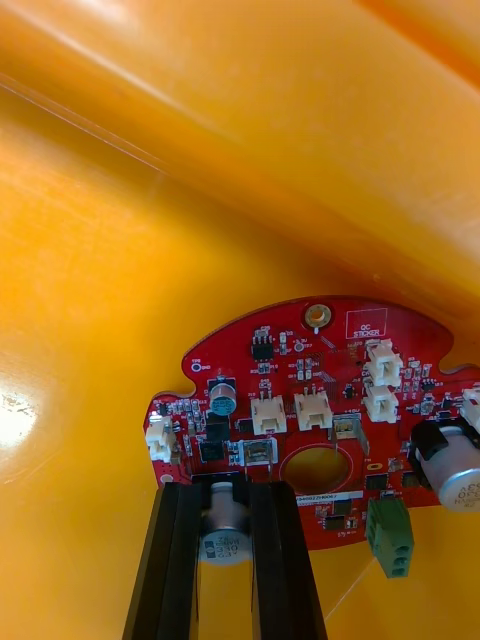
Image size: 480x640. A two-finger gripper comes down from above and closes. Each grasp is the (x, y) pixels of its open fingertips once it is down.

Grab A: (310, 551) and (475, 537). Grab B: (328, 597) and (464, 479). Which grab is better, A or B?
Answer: A

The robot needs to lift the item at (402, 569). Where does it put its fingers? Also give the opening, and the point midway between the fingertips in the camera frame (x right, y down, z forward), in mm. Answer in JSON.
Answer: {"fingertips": [[341, 546], [442, 544]], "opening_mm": 30, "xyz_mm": [47, 69, 114]}

